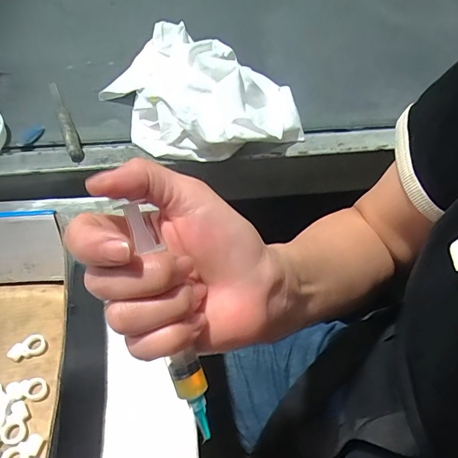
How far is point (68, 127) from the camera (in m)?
0.518
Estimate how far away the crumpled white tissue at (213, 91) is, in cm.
53.0
